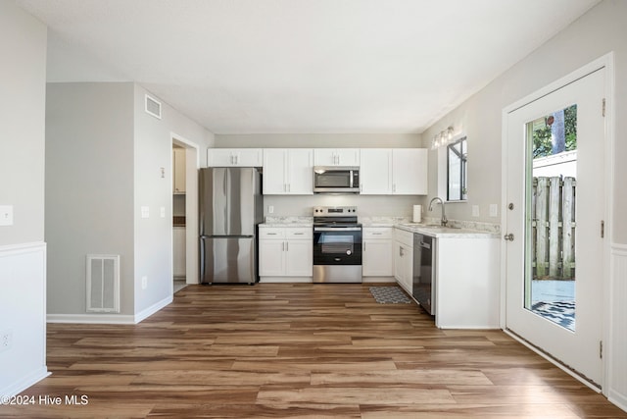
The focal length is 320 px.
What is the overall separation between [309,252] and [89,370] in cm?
316

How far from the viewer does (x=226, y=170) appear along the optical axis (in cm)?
480

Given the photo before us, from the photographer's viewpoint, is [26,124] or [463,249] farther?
[463,249]

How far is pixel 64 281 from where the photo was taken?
3.21 meters

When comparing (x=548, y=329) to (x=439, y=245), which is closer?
(x=548, y=329)

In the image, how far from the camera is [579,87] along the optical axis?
2139 millimetres

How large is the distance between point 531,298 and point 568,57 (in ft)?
6.00

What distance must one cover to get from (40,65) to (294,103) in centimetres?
237

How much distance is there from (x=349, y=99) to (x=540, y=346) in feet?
9.69

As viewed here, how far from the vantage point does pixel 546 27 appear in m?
2.24

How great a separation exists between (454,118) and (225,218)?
3.40 meters

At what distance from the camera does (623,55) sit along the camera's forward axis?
183cm

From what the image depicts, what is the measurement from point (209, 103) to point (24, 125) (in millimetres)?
2084

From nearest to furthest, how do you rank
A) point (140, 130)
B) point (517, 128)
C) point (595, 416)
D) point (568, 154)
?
point (595, 416), point (568, 154), point (517, 128), point (140, 130)

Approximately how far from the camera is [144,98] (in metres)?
3.38

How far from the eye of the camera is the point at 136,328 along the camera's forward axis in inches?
123

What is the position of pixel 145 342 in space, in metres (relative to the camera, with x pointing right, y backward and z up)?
(-1.43, -2.77, -1.14)

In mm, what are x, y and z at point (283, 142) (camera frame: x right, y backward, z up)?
(-507, -5516, 1131)

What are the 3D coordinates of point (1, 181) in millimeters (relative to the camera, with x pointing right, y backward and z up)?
(-1834, -1909, 167)

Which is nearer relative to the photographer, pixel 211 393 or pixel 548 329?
pixel 211 393

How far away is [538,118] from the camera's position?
255cm

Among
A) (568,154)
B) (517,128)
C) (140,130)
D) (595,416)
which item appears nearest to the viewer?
(595,416)

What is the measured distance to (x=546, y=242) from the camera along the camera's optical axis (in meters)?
2.49
